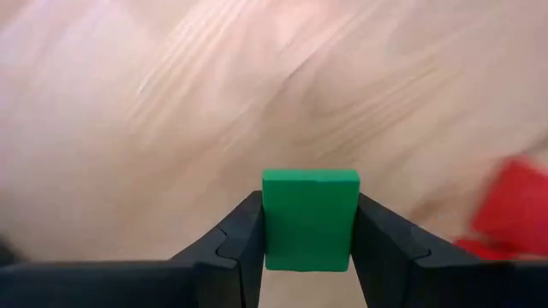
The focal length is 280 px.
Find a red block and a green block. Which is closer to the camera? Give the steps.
Red block: at (510, 219), depth ≈ 11.9 cm
Green block: at (309, 196), depth ≈ 8.4 cm
Compare the depths: 8.4 < 11.9
Answer: green block
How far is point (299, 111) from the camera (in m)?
0.119
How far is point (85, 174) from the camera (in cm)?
11.9
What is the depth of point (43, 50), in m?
0.110
